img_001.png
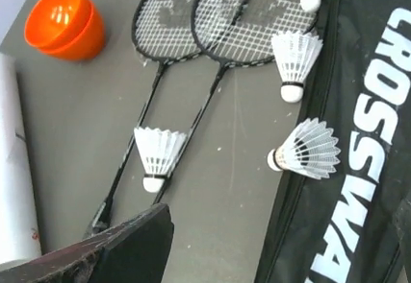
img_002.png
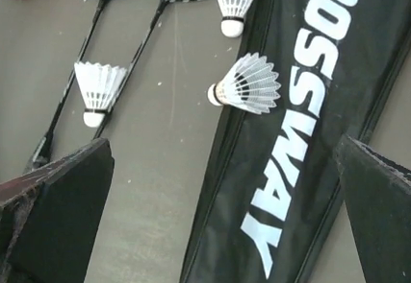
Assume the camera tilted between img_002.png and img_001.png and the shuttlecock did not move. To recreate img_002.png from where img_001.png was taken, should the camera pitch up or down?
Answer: down
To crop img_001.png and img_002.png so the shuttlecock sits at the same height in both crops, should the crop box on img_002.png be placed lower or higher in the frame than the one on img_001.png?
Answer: higher
